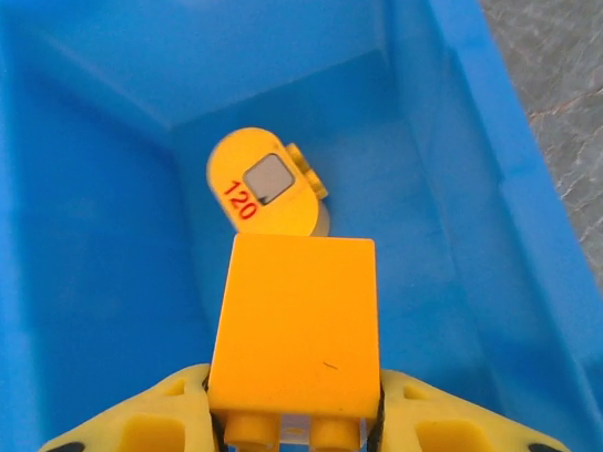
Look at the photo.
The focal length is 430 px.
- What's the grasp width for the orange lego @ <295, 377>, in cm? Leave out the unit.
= 3.1
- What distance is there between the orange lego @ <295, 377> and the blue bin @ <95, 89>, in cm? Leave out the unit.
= 16.6
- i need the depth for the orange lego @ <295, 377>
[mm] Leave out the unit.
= 79
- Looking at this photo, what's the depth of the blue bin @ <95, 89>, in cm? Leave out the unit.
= 18.7
